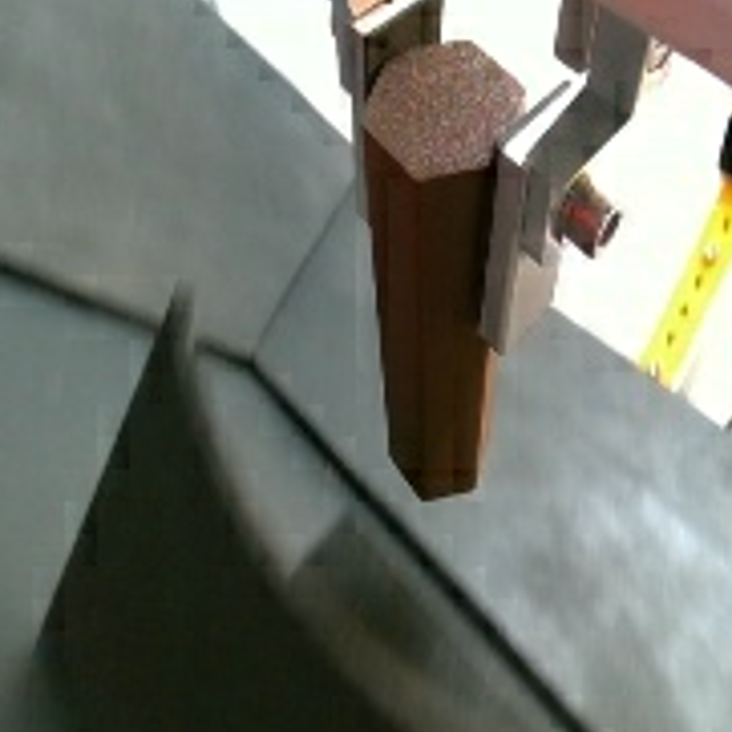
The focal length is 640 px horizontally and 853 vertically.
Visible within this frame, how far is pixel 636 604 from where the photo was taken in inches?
12.83

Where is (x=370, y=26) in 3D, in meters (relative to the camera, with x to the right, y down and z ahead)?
(0.001, -0.051, 0.126)

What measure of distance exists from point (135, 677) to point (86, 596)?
0.079ft

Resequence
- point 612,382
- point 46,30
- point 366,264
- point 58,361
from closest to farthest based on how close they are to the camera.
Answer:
point 58,361 → point 46,30 → point 612,382 → point 366,264

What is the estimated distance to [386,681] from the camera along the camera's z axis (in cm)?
10.8

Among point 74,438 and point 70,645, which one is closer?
point 70,645

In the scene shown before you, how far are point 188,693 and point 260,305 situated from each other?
1.177 feet

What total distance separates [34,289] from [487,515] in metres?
0.265

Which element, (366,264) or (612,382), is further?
(366,264)

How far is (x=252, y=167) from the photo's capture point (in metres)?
0.493

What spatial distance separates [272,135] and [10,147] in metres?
0.216

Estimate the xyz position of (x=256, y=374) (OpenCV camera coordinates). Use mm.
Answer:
(-78, 4, 463)

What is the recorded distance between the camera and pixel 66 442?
245 millimetres

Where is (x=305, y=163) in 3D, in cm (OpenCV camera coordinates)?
(-5.1, -13.0, 54.8)

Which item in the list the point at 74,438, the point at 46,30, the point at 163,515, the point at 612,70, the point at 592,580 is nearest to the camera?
the point at 612,70

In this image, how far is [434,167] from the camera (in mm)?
113

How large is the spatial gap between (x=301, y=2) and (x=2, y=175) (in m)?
0.632

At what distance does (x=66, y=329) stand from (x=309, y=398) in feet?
0.514

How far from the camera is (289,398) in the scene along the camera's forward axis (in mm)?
437

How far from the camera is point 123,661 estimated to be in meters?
0.144

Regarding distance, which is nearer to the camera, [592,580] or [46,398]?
[46,398]

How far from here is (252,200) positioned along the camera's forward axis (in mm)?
487

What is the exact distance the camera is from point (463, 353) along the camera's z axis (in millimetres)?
143
